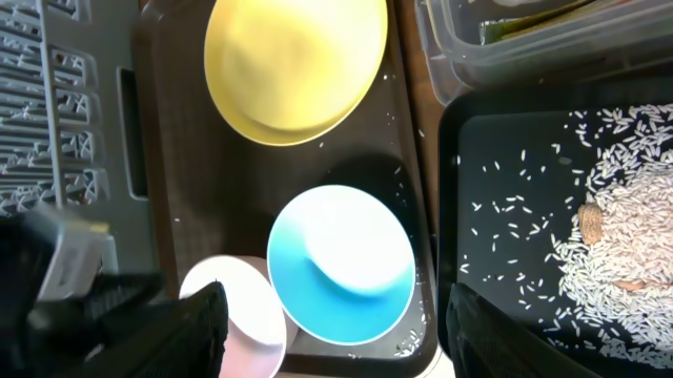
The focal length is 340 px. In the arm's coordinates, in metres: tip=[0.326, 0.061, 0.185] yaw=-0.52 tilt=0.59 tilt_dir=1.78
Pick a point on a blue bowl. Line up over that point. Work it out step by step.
Blue bowl: pixel (344, 310)
Going straight down, the gripper lands at: (433, 231)
Offset right in the picture ~ -0.070 m
Offset up in the picture ~ -0.069 m
Picture right, in the arm's axes = (cos(yaw), sin(yaw)) = (cos(-0.52), sin(-0.52)) = (0.868, -0.497)
Picture up, in the arm's axes = (-sin(yaw), cos(yaw)) = (0.497, 0.868)
Move = offset right * picture right + offset up * picture up = -0.070 * (0.868, -0.497) + (-0.069) * (0.497, 0.868) = (-0.095, -0.025) m
New position = tip + move = (0.326, 0.061) + (-0.095, -0.025) = (0.231, 0.036) m
Distance to move = sqrt((-0.095)**2 + (-0.025)**2) = 0.098 m
Already lined up (within 0.02 m)? 0.098 >= 0.02, so no
